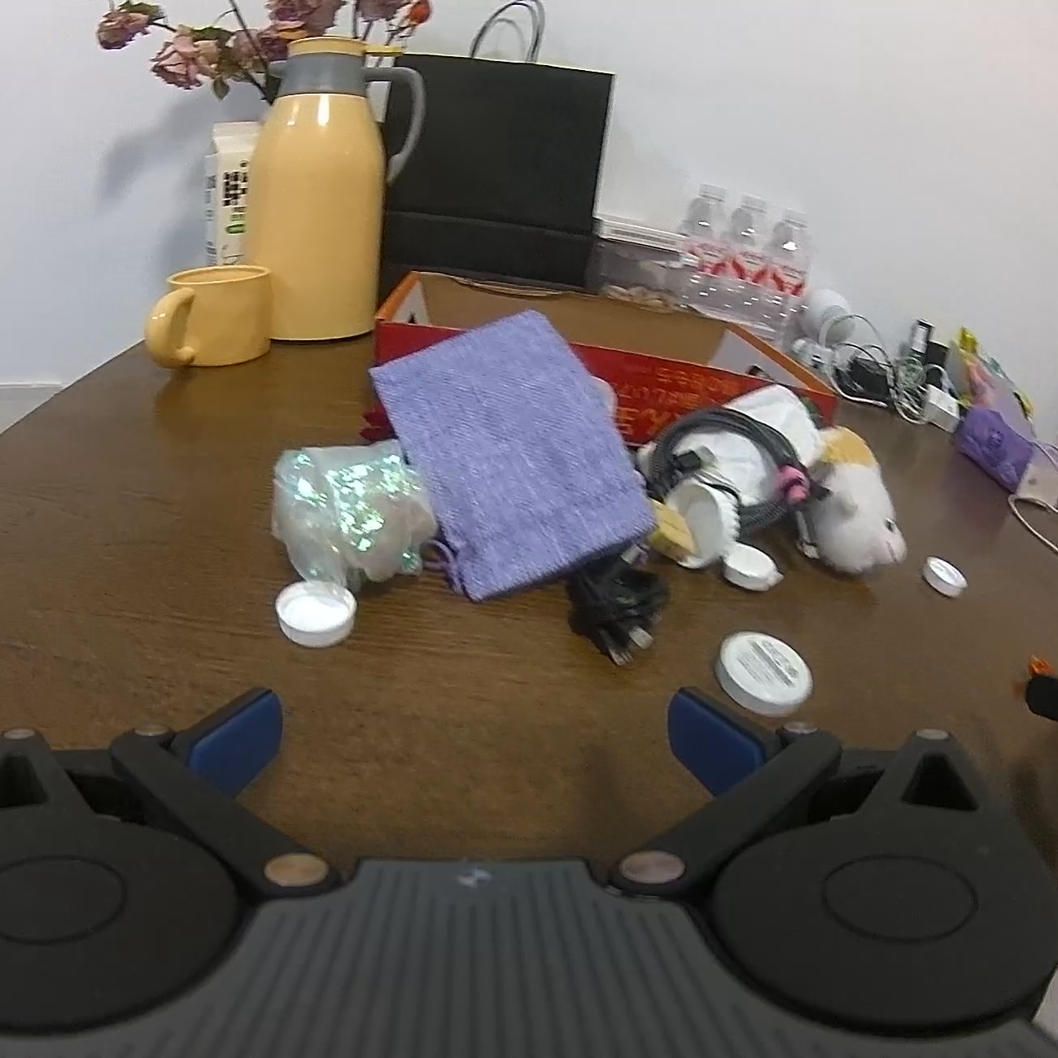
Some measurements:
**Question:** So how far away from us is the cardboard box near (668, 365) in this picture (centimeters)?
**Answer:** 36.6 cm

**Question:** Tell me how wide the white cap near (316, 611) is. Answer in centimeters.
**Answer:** 3.0 cm

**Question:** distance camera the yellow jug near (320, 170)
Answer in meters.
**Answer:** 0.463 m

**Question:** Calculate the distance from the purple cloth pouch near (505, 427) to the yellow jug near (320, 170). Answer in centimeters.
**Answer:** 37.0 cm

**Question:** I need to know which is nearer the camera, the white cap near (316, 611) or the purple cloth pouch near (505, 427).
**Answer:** the white cap

